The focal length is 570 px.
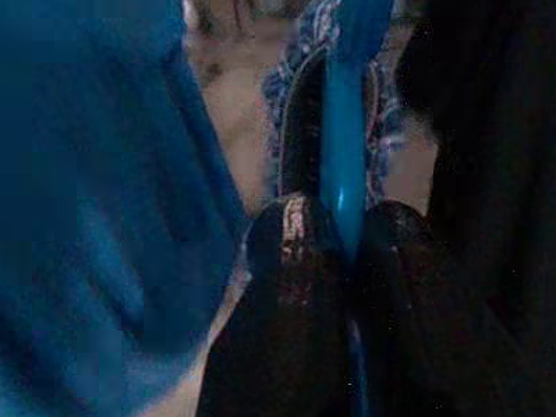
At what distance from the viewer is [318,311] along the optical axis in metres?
0.067

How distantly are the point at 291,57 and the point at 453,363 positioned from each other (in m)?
0.097

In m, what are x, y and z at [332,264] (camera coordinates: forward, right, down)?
(0.076, 0.007, 0.007)

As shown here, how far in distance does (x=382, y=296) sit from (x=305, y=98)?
0.237 feet

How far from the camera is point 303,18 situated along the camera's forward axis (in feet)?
0.450

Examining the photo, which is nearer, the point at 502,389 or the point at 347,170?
the point at 502,389

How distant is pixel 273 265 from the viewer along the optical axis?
7.5cm

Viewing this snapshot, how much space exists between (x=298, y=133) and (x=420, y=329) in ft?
0.270

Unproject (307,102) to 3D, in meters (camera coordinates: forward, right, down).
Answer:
(0.135, 0.007, -0.025)

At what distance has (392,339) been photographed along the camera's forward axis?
0.067 m

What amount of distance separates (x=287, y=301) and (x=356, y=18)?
0.138 ft

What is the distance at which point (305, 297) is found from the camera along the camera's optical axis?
6.8 cm

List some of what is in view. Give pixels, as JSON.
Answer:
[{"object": "blue hanger", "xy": [358, 52]}]

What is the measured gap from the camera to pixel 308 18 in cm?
13.5

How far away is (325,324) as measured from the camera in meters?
0.065

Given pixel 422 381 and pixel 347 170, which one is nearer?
pixel 422 381

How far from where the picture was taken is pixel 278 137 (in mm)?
144
